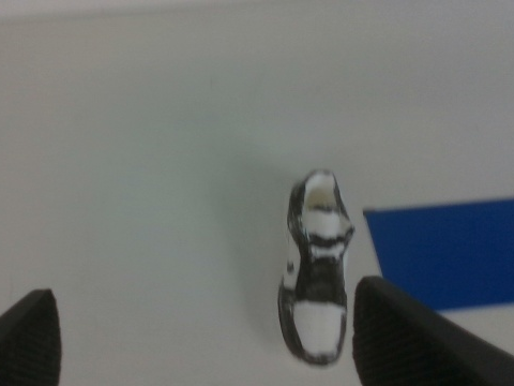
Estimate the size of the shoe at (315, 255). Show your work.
Actual size ≈ 15.2 cm
Endpoints: (307, 363), (323, 169)
Size in the image = √((323 − 307)² + (363 − 169)²) = 195 px
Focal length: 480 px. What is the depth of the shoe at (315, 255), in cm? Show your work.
Depth = focal length × actual size ÷ size in the image = 480 × 15.2 ÷ 195 = 37.4 cm
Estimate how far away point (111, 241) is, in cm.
45.0
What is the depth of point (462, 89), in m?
0.54
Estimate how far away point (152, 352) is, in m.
0.40
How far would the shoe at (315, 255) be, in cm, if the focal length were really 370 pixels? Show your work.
Depth = focal length × actual size ÷ size in the image = 370 × 15.2 ÷ 195 = 28.8 cm
